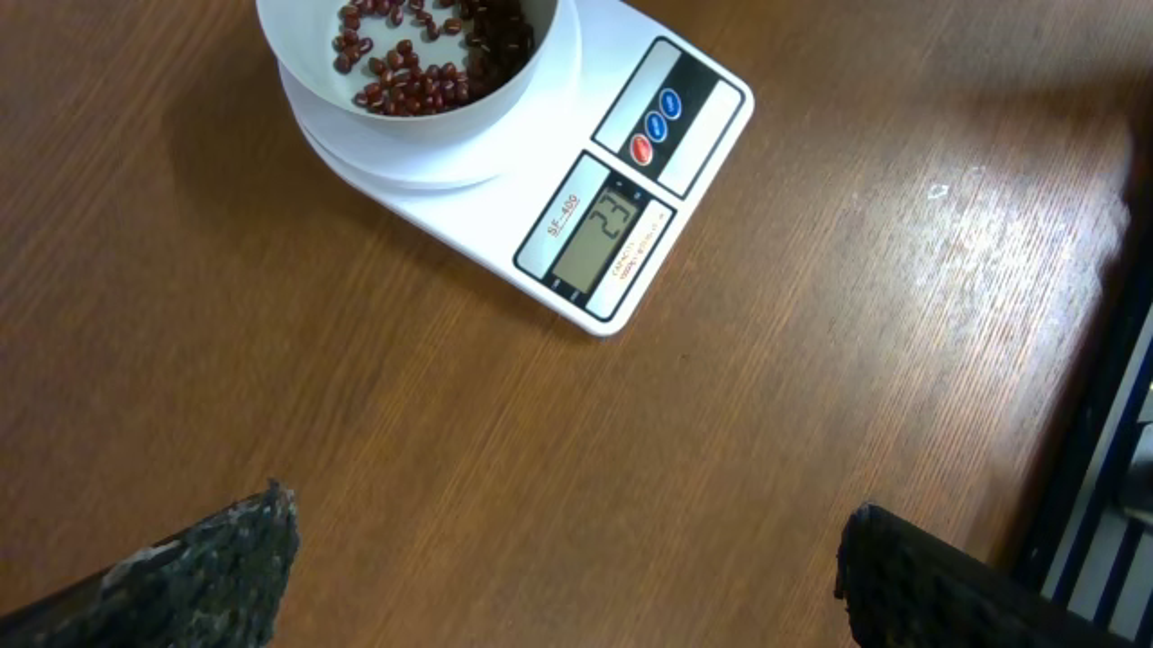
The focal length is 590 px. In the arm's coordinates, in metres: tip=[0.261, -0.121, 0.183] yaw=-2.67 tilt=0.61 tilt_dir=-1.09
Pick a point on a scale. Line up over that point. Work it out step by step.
Scale: at (559, 197)
Going straight down, the gripper lands at: (576, 454)
Offset right in the picture ≈ -0.010 m
Offset up in the picture ≈ 0.124 m
Picture right, in the arm's axes = (cos(yaw), sin(yaw)) = (cos(-2.67), sin(-2.67)) = (-0.891, -0.454)
Picture up, in the arm's axes = (-sin(yaw), cos(yaw)) = (0.454, -0.891)
Move = offset right × picture right + offset up × picture up = -0.010 × (-0.891, -0.454) + 0.124 × (0.454, -0.891) = (0.065, -0.106) m
New position = tip + move = (0.261, -0.121) + (0.065, -0.106) = (0.326, -0.227) m
Length of the move = √(0.065² + (-0.106)²) = 0.124 m
Lined up before moving (within 0.02 m)? 0.124 ≥ 0.02, so no
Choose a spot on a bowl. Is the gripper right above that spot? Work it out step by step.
Bowl: at (290, 36)
Going straight down, the gripper lands at: (576, 454)
Offset right in the picture ≈ -0.118 m
Offset up in the picture ≈ 0.170 m
Picture right, in the arm's axes = (cos(yaw), sin(yaw)) = (cos(-2.67), sin(-2.67)) = (-0.891, -0.454)
Picture up, in the arm's axes = (-sin(yaw), cos(yaw)) = (0.454, -0.891)
Move = offset right × picture right + offset up × picture up = -0.118 × (-0.891, -0.454) + 0.170 × (0.454, -0.891) = (0.182, -0.098) m
New position = tip + move = (0.261, -0.121) + (0.182, -0.098) = (0.443, -0.219) m
Length of the move = √(0.182² + (-0.098)²) = 0.207 m
Lined up (within 0.02 m)? 0.207 ≥ 0.02, so no
